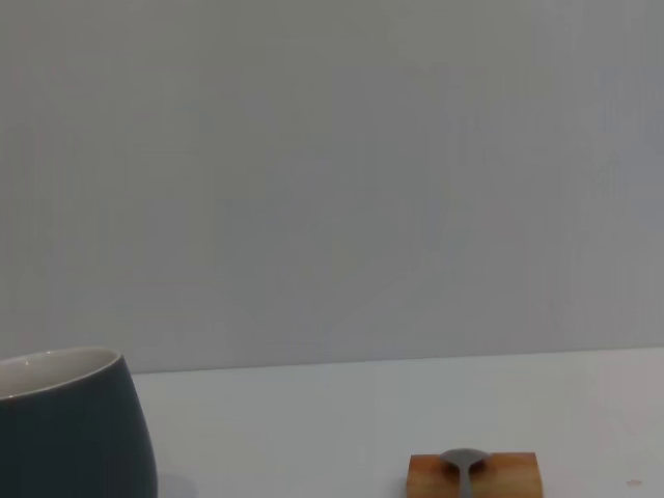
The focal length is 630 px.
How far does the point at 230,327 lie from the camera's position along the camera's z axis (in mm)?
560

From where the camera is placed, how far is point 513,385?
0.46 meters

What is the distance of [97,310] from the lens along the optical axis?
57.9cm

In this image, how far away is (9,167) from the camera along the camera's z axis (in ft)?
1.83

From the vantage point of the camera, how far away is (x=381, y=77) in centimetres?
50.0

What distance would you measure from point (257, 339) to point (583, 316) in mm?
277

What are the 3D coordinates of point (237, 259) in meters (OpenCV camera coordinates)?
(-0.089, 0.008, 0.547)

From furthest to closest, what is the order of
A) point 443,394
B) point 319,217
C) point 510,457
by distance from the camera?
point 319,217 > point 443,394 > point 510,457

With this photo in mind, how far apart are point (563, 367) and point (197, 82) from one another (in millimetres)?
368

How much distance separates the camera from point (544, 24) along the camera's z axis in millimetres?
479

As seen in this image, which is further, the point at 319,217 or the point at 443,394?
the point at 319,217

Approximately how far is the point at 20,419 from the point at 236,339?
31.1 cm

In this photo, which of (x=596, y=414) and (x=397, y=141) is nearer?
(x=596, y=414)

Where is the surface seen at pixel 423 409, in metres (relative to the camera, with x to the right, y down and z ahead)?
(0.058, 0.109, 0.431)

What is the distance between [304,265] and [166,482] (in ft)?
0.74

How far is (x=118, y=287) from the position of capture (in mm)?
569

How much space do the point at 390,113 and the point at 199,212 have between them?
7.18 inches

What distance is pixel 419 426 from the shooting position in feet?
1.33

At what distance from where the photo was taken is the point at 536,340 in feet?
1.73

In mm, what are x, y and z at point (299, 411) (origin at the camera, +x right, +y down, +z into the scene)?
(-28, 115, 449)

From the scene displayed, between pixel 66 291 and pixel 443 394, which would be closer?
pixel 443 394

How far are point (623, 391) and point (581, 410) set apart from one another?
0.05 m

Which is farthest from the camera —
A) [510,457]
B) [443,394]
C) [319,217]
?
[319,217]
